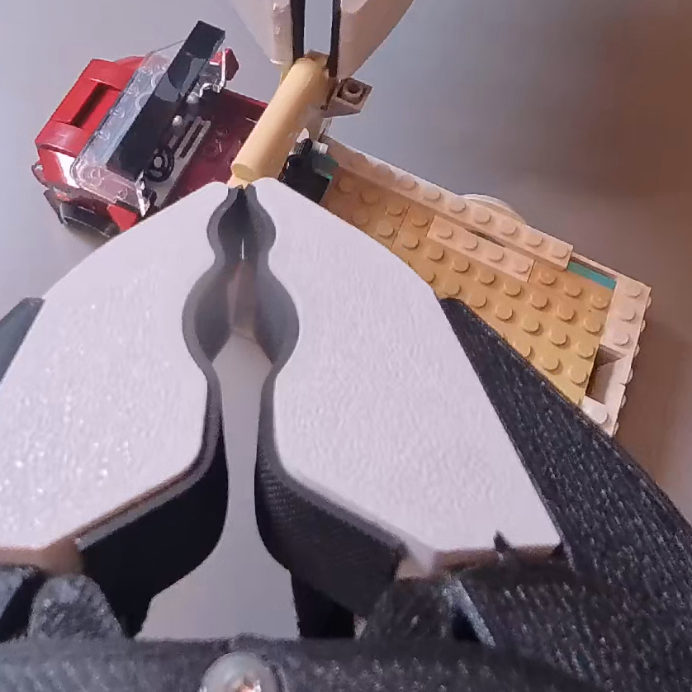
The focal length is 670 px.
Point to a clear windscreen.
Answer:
(109, 129)

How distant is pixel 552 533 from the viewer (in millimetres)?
73

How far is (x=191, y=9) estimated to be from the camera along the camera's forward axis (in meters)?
0.23

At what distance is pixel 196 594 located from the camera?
18.7cm

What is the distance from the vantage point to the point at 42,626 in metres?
0.06

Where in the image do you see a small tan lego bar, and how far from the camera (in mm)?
(276, 125), 142 mm

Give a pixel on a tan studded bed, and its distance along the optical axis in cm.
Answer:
[508,288], 20.3 cm

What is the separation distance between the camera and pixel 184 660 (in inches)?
2.17

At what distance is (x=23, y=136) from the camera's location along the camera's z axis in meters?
0.20
